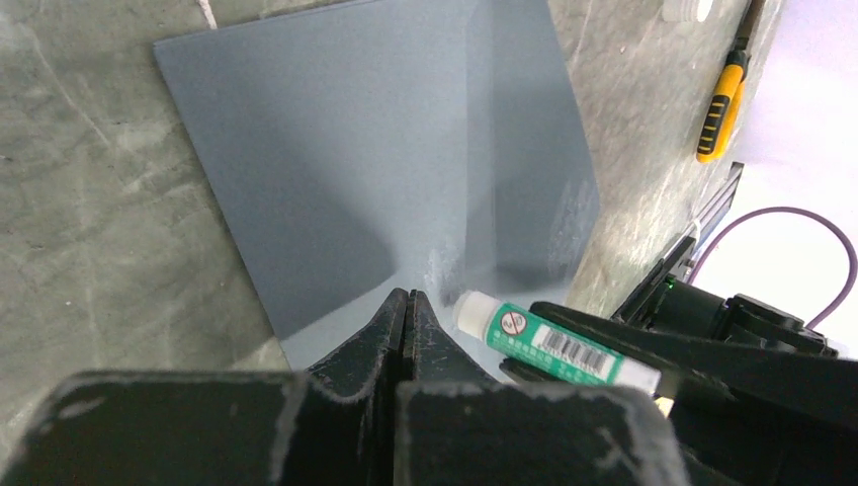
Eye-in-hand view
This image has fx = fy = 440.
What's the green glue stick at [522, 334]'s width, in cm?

It's about 1.7 centimetres across.

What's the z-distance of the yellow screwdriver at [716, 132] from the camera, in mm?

393 millimetres or so.

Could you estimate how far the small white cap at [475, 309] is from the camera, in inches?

About 7.0 inches.

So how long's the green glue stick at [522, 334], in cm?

7.8 centimetres end to end.

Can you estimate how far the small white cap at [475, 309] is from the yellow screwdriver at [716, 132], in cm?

It's about 35.0 centimetres.

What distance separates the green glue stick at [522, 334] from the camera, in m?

It's about 0.163 metres away.

